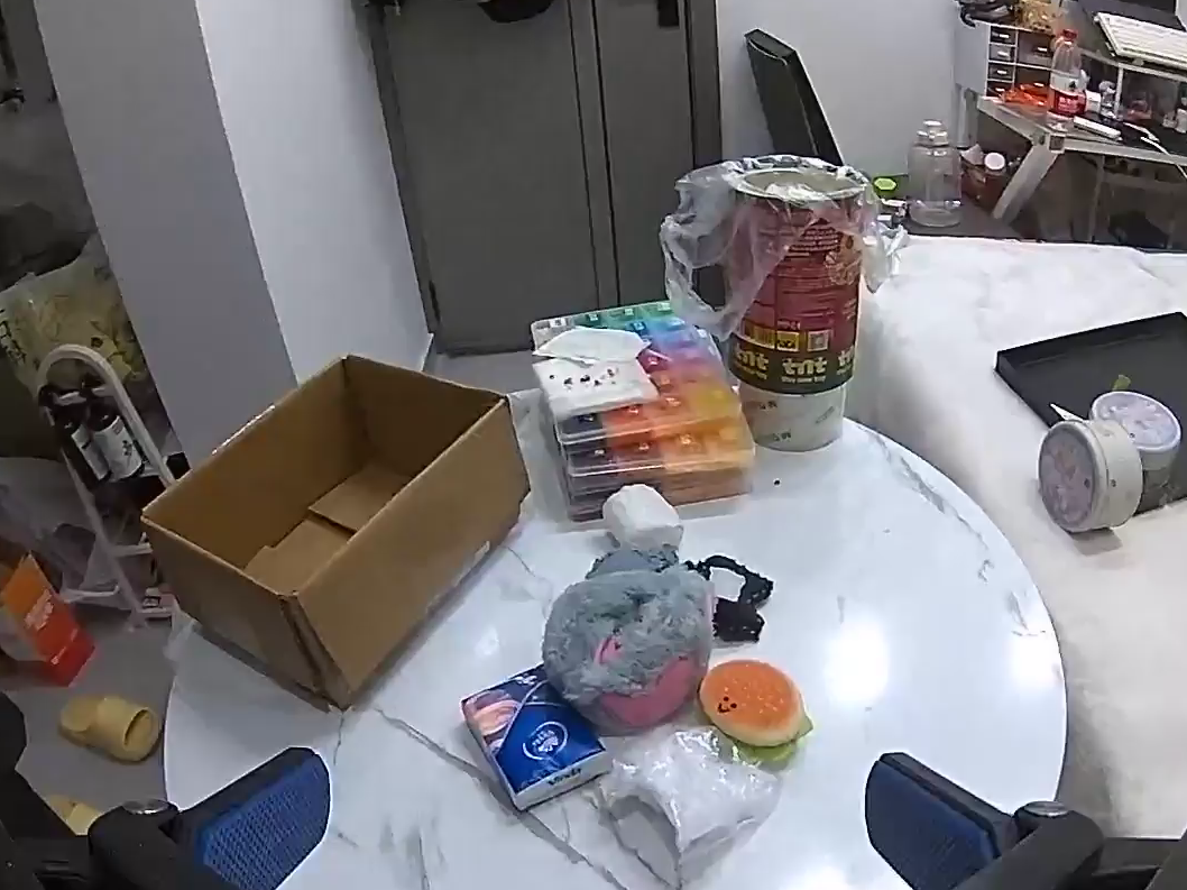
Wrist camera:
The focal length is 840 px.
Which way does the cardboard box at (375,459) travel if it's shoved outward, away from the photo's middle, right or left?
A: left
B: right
A: left
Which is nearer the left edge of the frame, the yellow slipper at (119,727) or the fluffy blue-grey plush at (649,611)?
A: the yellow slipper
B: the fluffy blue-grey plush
A: the yellow slipper
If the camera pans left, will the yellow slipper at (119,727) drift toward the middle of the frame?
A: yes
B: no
A: yes
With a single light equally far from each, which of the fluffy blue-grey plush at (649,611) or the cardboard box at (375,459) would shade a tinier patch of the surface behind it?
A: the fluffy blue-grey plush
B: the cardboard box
A: the fluffy blue-grey plush
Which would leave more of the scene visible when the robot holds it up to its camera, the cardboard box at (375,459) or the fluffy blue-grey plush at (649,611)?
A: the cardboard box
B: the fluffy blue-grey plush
B: the fluffy blue-grey plush
